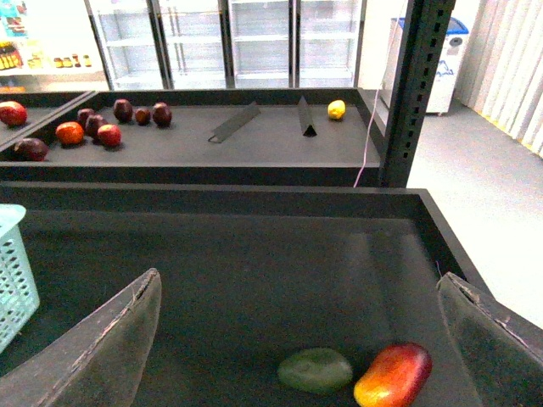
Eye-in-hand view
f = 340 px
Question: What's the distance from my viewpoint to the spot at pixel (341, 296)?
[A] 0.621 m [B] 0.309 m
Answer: [A] 0.621 m

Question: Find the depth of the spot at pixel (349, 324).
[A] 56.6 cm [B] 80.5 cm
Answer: [A] 56.6 cm

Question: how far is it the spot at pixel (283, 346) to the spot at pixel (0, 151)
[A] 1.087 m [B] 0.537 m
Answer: [A] 1.087 m

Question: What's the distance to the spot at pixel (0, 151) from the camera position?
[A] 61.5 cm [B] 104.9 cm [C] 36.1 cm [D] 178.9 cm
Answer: [B] 104.9 cm

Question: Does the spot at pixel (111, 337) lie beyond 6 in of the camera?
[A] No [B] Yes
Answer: [A] No

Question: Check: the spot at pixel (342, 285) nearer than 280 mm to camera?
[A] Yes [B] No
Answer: [B] No

